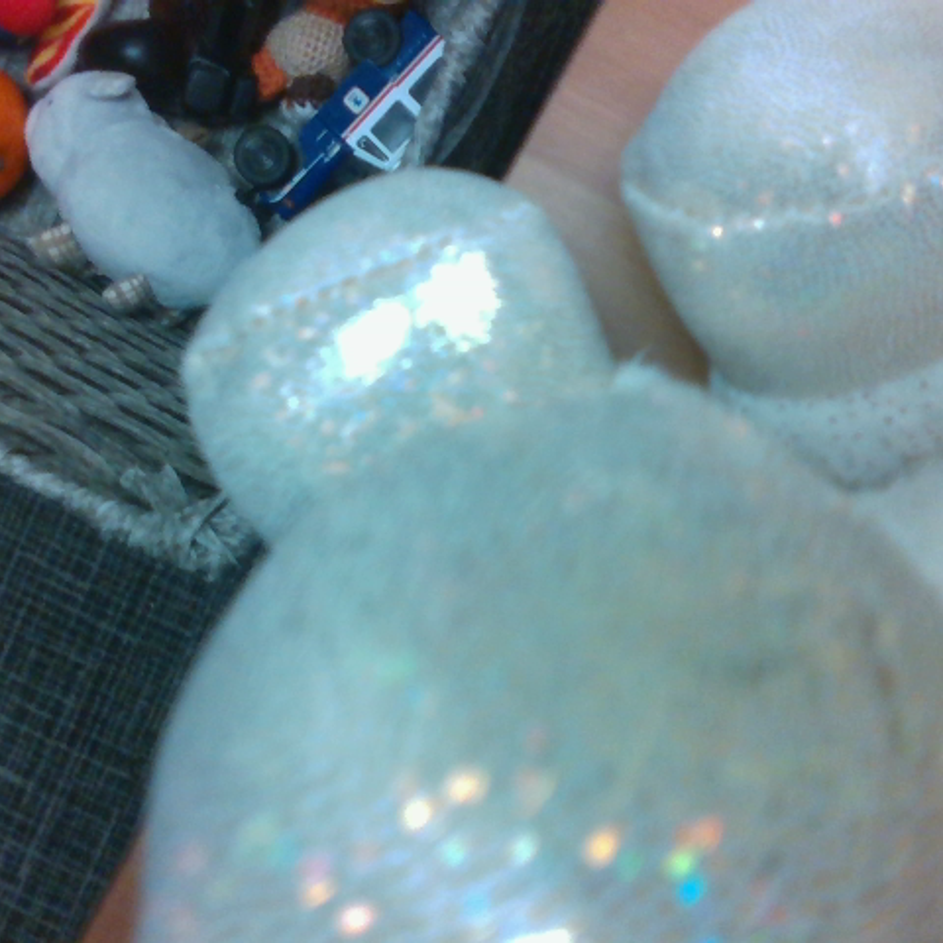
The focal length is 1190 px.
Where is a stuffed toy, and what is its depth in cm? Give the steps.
Pixel: (154, 211)
Edge pixels: (62, 264), (184, 139)
Apparent size = √((184 - 62)² + (264 - 139)²) = 175 px
Physical size ≈ 8.5 cm
Distance = focal length × physical size / apparent size = 1190 × 8.5 / 175 = 57.8 cm
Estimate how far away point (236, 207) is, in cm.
58.4
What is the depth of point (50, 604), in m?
0.66
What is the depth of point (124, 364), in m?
0.47
